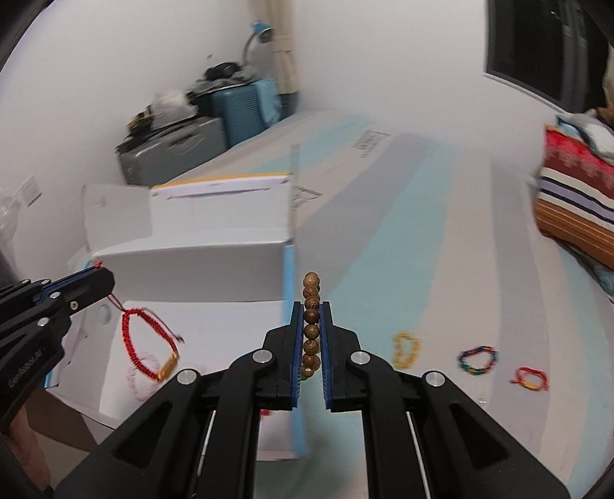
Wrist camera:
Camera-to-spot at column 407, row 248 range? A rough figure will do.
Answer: 0.46 m
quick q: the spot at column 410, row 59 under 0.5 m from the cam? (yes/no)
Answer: no
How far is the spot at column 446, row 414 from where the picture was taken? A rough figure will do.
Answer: 0.05 m
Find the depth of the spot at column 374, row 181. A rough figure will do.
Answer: 0.68 m
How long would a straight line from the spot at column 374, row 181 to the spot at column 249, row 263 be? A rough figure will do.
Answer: 0.52 m
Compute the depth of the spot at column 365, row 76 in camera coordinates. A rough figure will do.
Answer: 0.93 m
